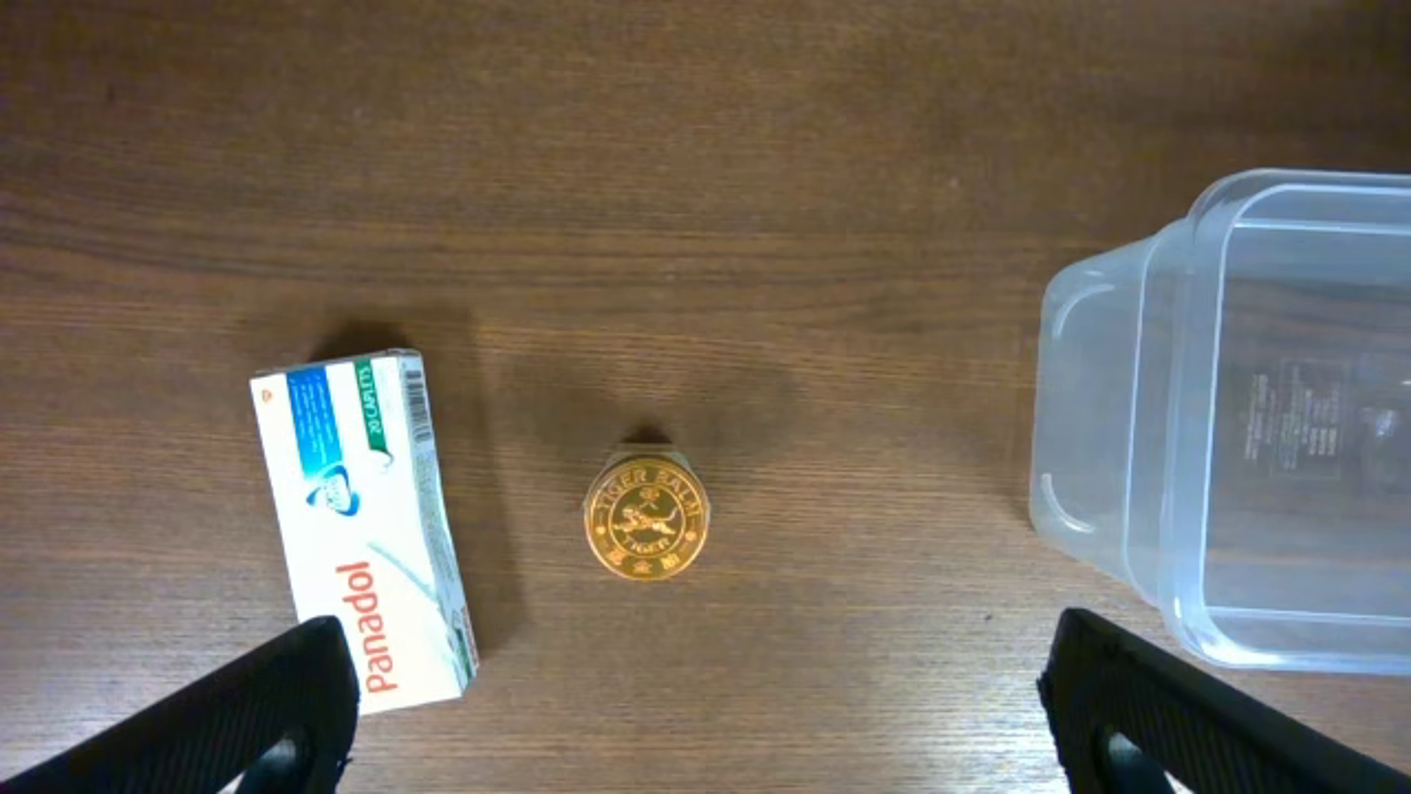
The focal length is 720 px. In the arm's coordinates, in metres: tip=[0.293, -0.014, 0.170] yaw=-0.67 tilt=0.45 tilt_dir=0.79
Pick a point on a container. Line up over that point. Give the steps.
Container: at (1242, 316)
Where the gripper would land: (682, 503)
Offset right in the picture ≈ 0.229 m
Offset up in the picture ≈ 0.068 m
Picture right, in the arm's axes = (cos(yaw), sin(yaw)) = (cos(-0.67), sin(-0.67)) = (0.784, -0.621)
Picture up, in the arm's axes = (-sin(yaw), cos(yaw)) = (0.621, 0.784)
Move = offset right × picture right + offset up × picture up = 0.229 × (0.784, -0.621) + 0.068 × (0.621, 0.784) = (0.222, -0.089) m
New position = tip + move = (0.293, -0.014) + (0.222, -0.089) = (0.515, -0.103) m
Length of the move = √(0.222² + (-0.089)²) = 0.239 m
Lined up before the move (within 0.02 m)? 0.239 ≥ 0.02, so no
